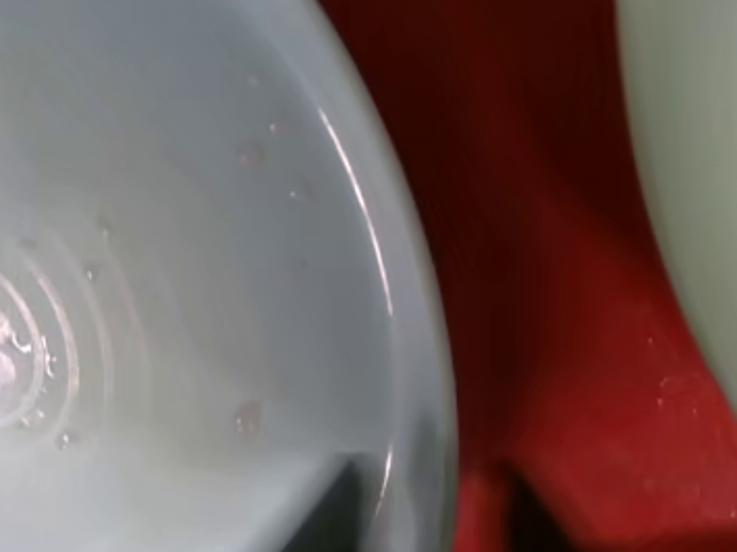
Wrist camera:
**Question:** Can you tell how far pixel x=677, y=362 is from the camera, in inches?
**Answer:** 3.6

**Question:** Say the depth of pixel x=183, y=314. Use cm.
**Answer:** 11.3

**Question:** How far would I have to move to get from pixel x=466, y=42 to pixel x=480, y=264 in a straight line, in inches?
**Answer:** 1.2

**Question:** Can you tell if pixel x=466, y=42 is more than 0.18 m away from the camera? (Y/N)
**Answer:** N

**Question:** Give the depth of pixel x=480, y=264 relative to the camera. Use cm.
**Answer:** 9.7

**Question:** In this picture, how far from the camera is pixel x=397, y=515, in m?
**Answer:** 0.107

